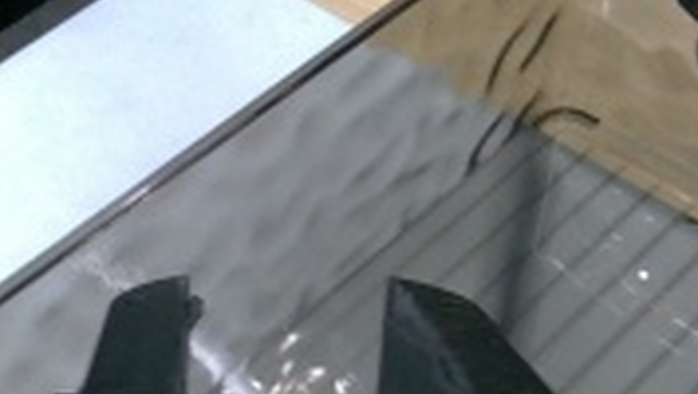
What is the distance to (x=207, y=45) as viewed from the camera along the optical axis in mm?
295

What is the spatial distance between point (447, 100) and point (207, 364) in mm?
88

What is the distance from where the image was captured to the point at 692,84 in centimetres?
23.5

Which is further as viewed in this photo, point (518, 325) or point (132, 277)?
point (518, 325)

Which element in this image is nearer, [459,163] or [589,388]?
[589,388]

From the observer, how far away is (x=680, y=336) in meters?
0.215

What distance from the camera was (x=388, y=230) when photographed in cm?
23.2

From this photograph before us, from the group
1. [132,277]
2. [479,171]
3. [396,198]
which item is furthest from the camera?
[479,171]

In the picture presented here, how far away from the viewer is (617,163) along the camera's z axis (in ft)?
0.823

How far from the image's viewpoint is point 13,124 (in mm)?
274

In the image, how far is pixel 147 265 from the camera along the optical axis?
0.165 meters

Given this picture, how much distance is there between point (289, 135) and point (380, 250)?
6.4cm

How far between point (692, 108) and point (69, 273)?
167 mm

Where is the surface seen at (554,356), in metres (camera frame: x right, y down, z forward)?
(0.047, 0.038, 0.211)

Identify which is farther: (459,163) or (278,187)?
(459,163)

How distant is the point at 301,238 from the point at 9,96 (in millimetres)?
138

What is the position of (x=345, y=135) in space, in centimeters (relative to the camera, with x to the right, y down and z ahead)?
(-0.2, -1.3, 19.5)

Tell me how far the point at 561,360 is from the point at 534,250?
0.033m

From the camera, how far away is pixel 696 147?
0.242 m

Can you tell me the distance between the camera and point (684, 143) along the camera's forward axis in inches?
9.61

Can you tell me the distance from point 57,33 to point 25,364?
7.07 inches

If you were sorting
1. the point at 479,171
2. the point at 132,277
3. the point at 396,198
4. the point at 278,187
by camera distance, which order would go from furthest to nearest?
the point at 479,171 > the point at 396,198 > the point at 278,187 > the point at 132,277

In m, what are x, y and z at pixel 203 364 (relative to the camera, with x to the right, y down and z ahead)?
(-0.035, 0.040, 0.200)
